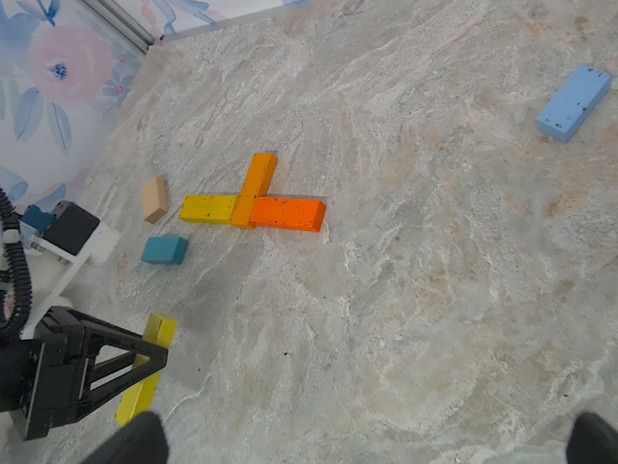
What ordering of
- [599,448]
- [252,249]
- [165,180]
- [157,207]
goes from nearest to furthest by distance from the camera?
1. [599,448]
2. [252,249]
3. [157,207]
4. [165,180]

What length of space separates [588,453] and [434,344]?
0.848ft

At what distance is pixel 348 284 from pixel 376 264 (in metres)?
0.032

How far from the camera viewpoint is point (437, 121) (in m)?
0.406

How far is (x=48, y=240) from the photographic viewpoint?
335 mm

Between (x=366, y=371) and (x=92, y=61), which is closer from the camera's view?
(x=366, y=371)

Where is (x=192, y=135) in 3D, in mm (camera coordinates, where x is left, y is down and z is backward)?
(166, -134, -630)

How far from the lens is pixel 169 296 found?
528mm

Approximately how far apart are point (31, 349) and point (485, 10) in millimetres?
498

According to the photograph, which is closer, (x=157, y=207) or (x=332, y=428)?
(x=332, y=428)

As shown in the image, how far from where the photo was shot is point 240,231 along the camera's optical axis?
50.2 cm

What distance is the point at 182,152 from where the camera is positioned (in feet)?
2.058

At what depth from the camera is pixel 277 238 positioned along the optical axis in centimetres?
46.7

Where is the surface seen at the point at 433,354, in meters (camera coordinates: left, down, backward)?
(-0.102, 0.092, -0.331)

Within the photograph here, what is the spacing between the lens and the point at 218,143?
0.591 meters

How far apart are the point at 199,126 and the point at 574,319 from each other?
53.5 centimetres

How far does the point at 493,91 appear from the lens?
38.0cm

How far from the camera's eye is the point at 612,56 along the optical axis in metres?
0.325

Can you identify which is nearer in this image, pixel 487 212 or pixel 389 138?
pixel 487 212

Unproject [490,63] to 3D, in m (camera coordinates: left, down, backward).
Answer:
(-0.187, -0.163, -0.394)

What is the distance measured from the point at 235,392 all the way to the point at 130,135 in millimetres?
474

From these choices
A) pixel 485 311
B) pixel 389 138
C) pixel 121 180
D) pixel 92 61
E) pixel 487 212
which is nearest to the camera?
pixel 485 311

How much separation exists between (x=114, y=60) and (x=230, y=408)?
0.700 meters
